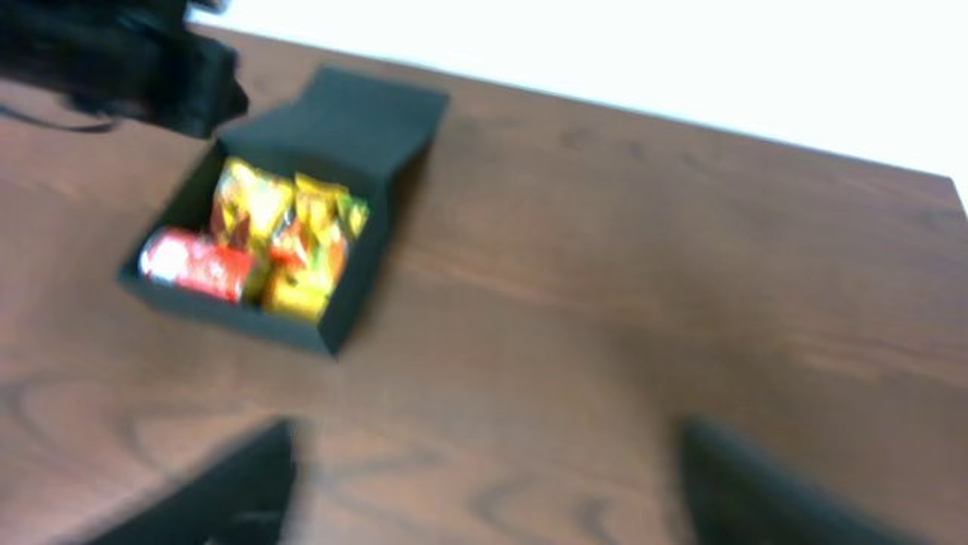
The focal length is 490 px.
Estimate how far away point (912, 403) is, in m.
0.512
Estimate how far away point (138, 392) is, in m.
0.459
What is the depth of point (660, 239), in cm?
59.7
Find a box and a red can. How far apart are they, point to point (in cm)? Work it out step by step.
Box: at (348, 135), depth ≈ 64.8 cm
Red can: at (186, 262), depth ≈ 45.5 cm
Difference in the image plane ≈ 19.8 cm
Depth difference = 64.8 - 45.5 = 19.3 cm
Distance = sqrt(difference in the image plane^2 + depth difference^2) = sqrt(19.8^2 + 19.3^2) = 27.7 cm
